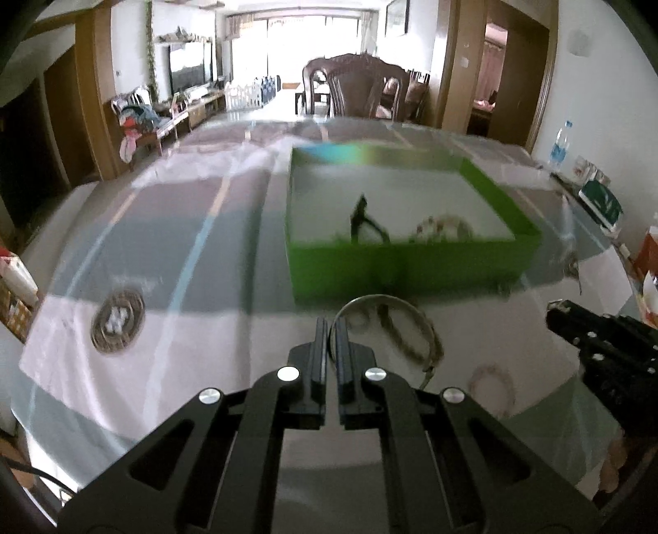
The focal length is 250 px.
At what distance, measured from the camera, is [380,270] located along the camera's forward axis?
8.19 inches

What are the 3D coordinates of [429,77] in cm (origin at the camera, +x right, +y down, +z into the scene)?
(101.0, -183.8, 189.4)

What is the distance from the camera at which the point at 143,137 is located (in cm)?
204.5

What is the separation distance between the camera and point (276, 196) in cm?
35.9

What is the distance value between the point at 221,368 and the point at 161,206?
0.999ft

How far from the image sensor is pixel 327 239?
28.3 centimetres

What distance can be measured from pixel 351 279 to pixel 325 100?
376.0cm

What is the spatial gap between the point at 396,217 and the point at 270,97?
5.227m

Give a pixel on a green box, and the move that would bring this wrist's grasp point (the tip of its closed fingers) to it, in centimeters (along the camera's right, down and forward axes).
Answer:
[411, 266], offset (7.1, -2.9, 7.9)

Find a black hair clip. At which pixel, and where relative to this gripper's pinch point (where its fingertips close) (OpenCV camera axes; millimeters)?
(362,219), offset (40, -84, 168)

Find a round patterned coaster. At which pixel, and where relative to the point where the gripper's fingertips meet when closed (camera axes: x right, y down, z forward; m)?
(117, 321), offset (-0.228, 0.031, 0.065)

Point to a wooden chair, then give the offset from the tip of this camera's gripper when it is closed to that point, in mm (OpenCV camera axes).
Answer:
[358,86], offset (126, -769, 754)

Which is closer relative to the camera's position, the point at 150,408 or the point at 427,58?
the point at 150,408

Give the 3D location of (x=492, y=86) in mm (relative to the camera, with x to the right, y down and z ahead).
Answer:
(3626, -3863, 3738)

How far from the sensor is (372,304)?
0.772ft

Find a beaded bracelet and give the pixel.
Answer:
(444, 228)

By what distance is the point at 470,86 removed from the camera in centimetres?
162.0

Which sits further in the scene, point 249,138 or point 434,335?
point 249,138

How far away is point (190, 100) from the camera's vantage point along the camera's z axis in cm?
317.1

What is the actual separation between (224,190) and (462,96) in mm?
2378

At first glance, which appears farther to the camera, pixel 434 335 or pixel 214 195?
pixel 214 195

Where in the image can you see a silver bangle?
(424,328)

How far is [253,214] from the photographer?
32.3cm
